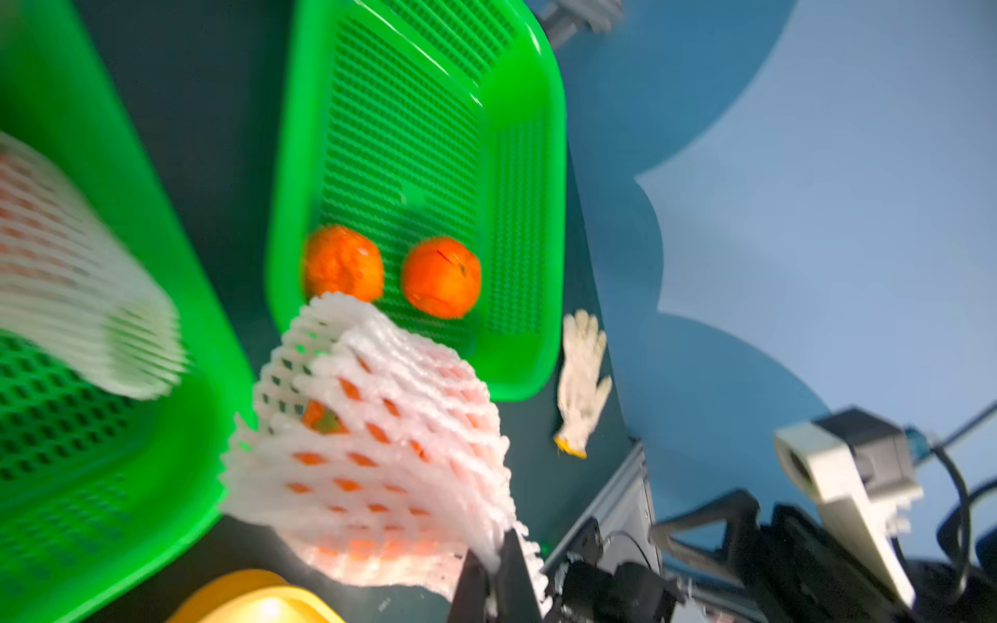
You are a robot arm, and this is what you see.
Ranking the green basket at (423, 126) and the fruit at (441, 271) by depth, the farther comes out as the green basket.
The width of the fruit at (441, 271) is 7 cm.
